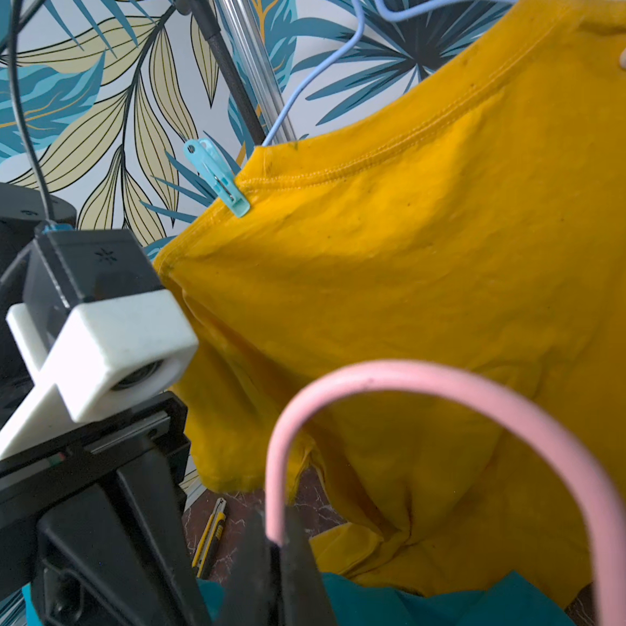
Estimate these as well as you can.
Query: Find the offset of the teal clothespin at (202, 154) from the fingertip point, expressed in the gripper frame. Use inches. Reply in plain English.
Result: It needs 1.8 inches left, 2.8 inches up and 7.6 inches forward.
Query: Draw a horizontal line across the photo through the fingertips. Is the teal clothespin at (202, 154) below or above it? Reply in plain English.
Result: In the photo, the teal clothespin at (202, 154) is above the fingertips.
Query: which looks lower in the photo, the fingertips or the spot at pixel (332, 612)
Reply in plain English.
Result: In the photo, the spot at pixel (332, 612) appears lower than the fingertips.
